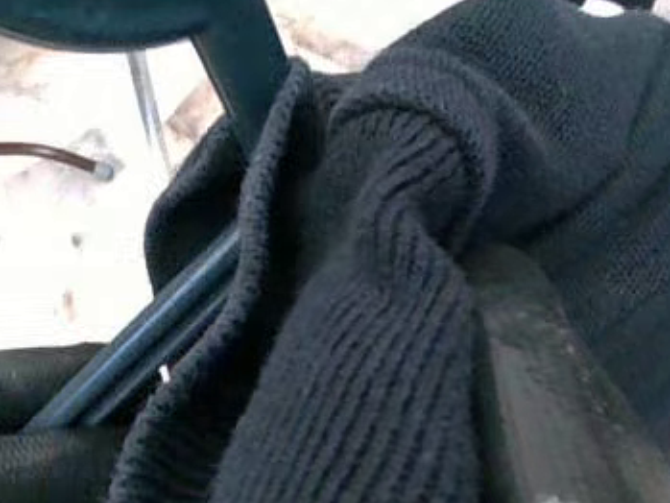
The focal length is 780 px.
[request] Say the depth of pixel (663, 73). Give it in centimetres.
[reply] about 10.6 cm
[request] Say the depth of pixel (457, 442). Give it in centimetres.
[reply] about 5.9 cm
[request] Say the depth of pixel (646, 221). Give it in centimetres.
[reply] about 9.9 cm
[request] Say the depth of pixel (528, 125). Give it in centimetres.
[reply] about 8.7 cm
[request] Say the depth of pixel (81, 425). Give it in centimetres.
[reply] about 8.5 cm
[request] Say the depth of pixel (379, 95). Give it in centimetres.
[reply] about 7.6 cm
